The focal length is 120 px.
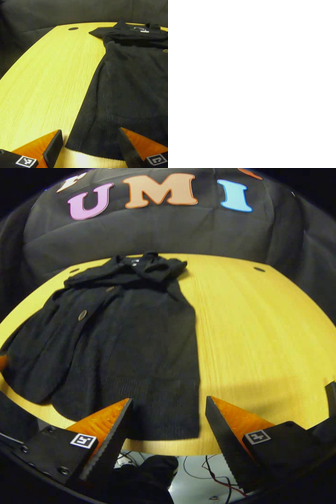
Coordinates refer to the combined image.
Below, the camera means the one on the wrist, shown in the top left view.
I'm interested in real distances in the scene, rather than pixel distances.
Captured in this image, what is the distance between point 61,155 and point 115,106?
107 mm

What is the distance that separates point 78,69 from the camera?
247 millimetres

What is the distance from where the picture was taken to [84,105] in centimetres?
16.8

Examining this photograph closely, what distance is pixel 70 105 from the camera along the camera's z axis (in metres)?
0.176

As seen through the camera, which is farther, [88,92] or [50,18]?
[50,18]

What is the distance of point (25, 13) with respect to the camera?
573 millimetres

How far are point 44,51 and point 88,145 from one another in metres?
0.343

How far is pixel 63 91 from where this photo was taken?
0.201 meters

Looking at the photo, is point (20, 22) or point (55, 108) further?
point (20, 22)

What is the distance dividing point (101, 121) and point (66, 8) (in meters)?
0.743

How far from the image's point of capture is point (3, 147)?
0.121m

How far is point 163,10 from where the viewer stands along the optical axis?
47.0cm

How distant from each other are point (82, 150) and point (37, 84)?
16.8 cm

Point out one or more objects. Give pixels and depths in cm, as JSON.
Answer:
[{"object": "dark garment", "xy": [146, 97], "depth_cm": 16.0}]

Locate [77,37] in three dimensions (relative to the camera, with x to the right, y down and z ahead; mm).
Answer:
(-27, -211, 422)

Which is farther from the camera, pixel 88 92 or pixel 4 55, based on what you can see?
pixel 4 55

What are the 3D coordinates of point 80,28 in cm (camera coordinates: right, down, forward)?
(-1.7, -32.7, 53.4)

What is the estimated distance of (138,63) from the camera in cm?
23.0
